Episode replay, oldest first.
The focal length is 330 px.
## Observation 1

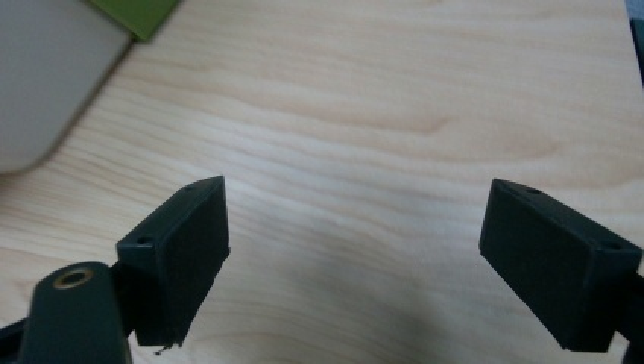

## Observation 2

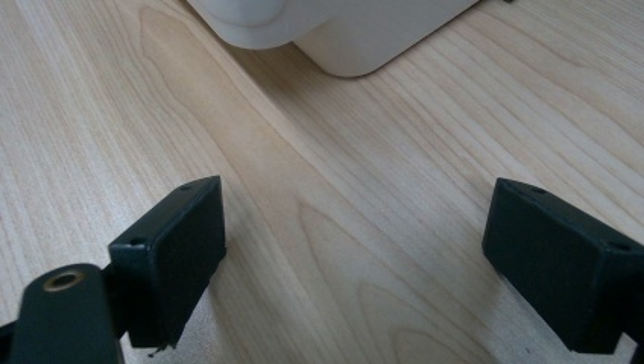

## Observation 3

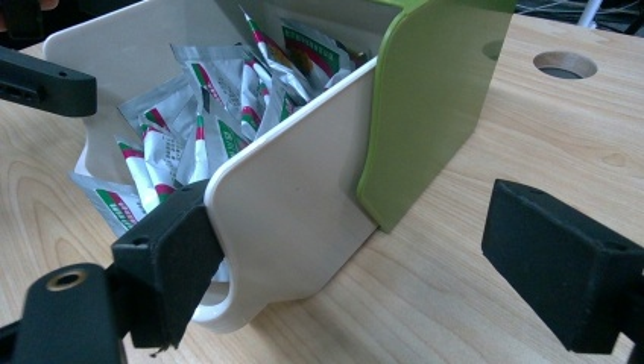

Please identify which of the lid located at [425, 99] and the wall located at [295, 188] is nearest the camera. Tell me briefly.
The wall, I think.
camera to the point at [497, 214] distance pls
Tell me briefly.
Estimated at 91 mm.
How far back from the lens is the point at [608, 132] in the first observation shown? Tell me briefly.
Looks like 158 mm.
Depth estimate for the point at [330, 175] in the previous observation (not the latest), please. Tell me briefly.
Roughly 113 mm from the viewpoint.
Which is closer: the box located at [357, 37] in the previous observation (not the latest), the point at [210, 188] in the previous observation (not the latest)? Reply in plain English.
Should be the point at [210, 188] in the previous observation (not the latest).
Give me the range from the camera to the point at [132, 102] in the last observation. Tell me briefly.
177 mm.
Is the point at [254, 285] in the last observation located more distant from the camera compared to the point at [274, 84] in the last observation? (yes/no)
No
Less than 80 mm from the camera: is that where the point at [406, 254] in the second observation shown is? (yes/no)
No
